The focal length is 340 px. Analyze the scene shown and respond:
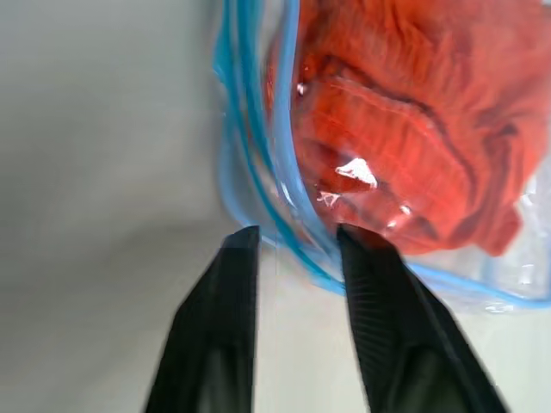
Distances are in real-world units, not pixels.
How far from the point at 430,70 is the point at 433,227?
0.056 m

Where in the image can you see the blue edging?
(306, 212)

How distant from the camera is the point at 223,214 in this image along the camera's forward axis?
0.108 meters

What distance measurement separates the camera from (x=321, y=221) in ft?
0.328

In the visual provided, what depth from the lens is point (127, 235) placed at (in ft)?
0.321

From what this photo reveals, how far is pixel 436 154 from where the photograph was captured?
12.0cm

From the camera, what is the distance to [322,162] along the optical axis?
0.104m

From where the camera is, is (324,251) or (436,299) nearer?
(436,299)

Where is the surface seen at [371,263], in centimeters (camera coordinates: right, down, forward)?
(2.2, 1.2, 7.4)

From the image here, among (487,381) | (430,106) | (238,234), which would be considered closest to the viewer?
(487,381)

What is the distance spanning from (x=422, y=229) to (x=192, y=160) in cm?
8.6

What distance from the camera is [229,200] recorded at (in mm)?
105

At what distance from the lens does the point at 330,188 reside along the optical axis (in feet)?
0.348

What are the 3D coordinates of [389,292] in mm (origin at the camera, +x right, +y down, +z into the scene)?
(24, 17, 68)

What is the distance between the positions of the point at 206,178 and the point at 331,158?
0.041 metres

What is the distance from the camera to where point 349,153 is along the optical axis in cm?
10.6

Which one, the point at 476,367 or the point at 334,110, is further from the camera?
the point at 334,110
